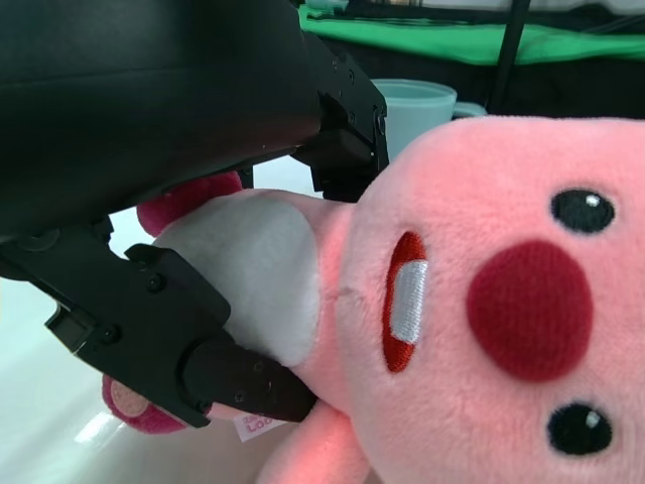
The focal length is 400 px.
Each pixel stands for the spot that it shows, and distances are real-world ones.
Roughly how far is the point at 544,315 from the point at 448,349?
17mm

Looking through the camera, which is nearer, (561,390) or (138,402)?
(561,390)

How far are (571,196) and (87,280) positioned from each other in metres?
0.09

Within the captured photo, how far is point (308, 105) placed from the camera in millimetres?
85

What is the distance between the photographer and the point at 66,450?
15.0 centimetres

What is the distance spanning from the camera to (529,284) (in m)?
0.07

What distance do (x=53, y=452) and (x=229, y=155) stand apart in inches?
5.84

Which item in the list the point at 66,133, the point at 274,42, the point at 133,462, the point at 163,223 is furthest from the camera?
the point at 133,462

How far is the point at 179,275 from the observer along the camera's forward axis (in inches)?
3.45

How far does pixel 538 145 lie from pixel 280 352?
0.07m

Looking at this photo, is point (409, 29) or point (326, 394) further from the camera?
point (409, 29)

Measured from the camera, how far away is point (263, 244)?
101 millimetres

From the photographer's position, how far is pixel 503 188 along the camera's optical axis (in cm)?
7.6

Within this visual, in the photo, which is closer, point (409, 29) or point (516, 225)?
point (516, 225)

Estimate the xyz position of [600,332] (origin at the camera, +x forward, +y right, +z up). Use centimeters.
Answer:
(6.5, 4.5, -1.5)

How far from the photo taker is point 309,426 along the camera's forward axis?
0.319 ft

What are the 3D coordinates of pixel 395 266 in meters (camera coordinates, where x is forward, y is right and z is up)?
(0.081, 0.014, -0.005)

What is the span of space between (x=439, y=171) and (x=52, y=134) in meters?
0.07

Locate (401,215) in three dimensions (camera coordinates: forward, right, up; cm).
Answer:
(8.3, 1.5, 0.6)

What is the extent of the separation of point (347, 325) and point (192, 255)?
4.6cm

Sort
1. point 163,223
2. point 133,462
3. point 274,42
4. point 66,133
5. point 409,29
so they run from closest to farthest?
point 66,133 → point 274,42 → point 163,223 → point 133,462 → point 409,29

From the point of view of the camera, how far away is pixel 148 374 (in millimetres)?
83

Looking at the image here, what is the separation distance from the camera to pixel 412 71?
0.74 metres
